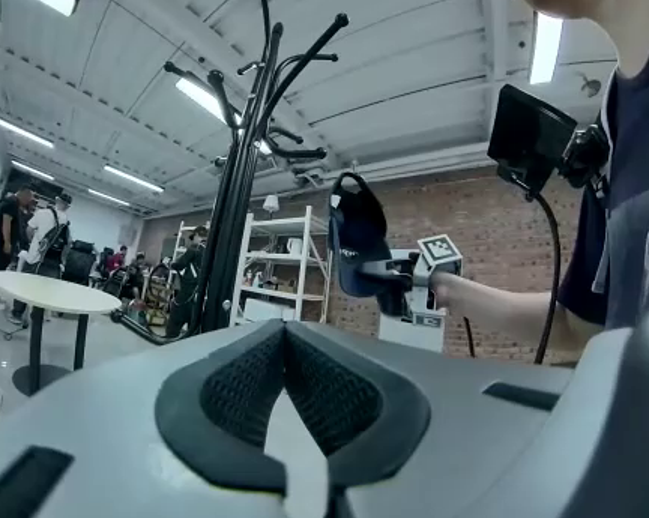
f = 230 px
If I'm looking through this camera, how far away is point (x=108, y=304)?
1.2 m

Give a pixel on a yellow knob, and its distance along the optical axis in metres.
not found

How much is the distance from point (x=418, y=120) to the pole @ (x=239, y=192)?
2.5 m

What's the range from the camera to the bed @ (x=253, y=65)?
no bed in view

